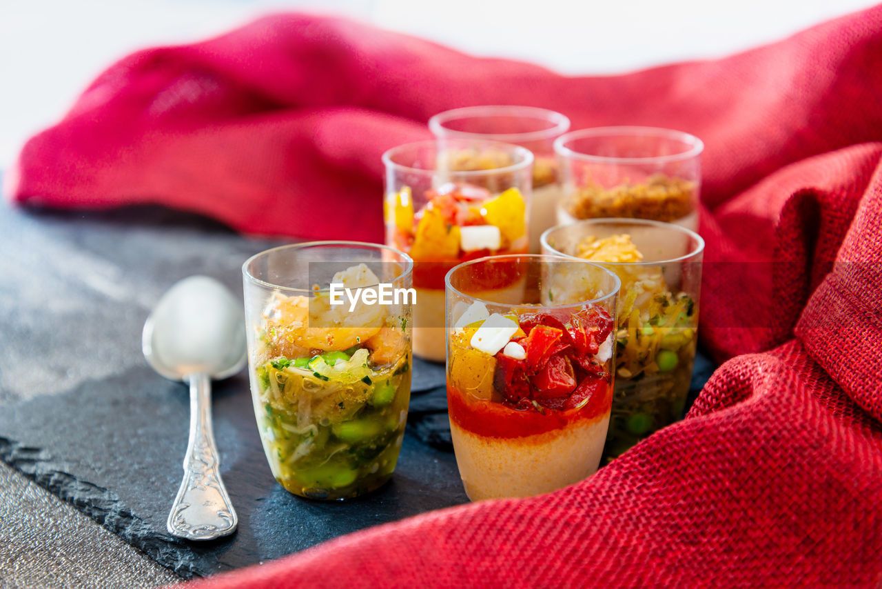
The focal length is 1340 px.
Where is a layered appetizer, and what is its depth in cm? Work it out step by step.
Location: (526, 392)
Opposite edges: (518, 494), (539, 256)
Size in pixels = √((539 − 518)² + (494 − 256)²) = 239 px
True size ≈ 5.6 cm
Distance = focal length × true size / size in pixels = 1340 × 5.6 / 239 = 31.4 cm
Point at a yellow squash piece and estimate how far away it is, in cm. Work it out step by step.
Location: (471, 370)
Opposite edges: (454, 336), (488, 400)
Size in pixels = √((488 − 454)² + (400 − 336)²) = 72 px
True size ≈ 1.7 cm
Distance = focal length × true size / size in pixels = 1340 × 1.7 / 72 = 31.6 cm
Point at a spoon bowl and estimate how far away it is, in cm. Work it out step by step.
Location: (196, 331)
Opposite edges: (147, 361), (241, 303)
Size in pixels = √((241 − 147)² + (361 − 303)²) = 110 px
True size ≈ 3.3 cm
Distance = focal length × true size / size in pixels = 1340 × 3.3 / 110 = 40.2 cm
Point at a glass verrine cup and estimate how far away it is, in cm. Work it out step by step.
Location: (329, 363)
Opposite edges: (325, 241), (334, 497)
Size in pixels = √((334 − 325)² + (497 − 241)²) = 256 px
True size ≈ 6.3 cm
Distance = focal length × true size / size in pixels = 1340 × 6.3 / 256 = 33.0 cm
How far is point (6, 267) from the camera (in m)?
0.50
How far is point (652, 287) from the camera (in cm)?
34.5
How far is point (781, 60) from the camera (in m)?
0.47
